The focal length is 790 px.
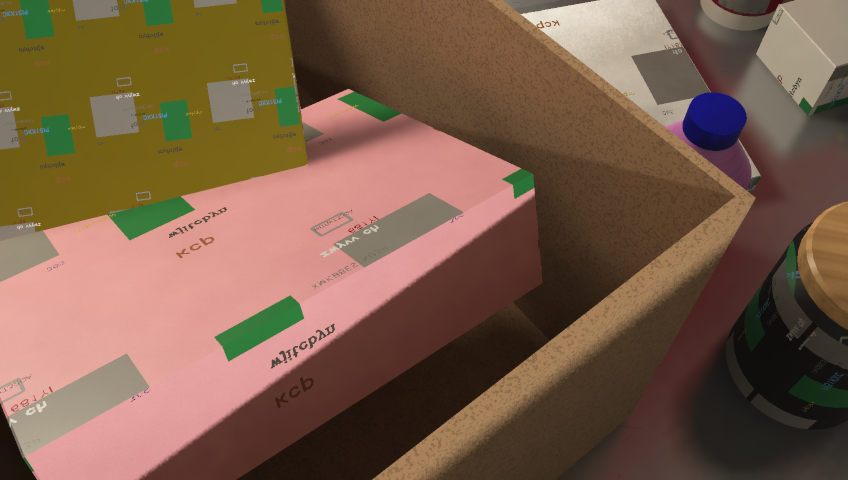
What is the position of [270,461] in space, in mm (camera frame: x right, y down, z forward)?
(-89, 128, 457)

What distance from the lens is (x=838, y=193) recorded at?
560 mm

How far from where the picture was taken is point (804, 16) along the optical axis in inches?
23.06

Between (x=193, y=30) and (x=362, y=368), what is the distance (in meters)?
0.176

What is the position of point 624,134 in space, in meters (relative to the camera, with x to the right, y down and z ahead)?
(0.082, -0.043, 0.322)

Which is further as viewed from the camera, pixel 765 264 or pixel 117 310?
pixel 765 264

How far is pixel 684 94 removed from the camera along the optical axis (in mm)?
591

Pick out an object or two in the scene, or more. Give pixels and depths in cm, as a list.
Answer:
- box [256, 300]: 29.5 cm

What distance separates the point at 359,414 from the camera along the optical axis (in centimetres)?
47.2

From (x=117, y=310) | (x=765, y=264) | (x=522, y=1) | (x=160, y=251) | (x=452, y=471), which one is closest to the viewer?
(x=452, y=471)

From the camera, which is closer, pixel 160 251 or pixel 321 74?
pixel 160 251

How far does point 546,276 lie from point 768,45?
12.31 inches

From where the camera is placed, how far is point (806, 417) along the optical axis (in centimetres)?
44.8

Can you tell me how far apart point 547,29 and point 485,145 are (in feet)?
0.808

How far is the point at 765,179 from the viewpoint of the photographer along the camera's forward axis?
568mm

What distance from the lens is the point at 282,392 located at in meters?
0.300

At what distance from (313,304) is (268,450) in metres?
0.063

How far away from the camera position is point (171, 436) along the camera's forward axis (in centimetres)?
27.7
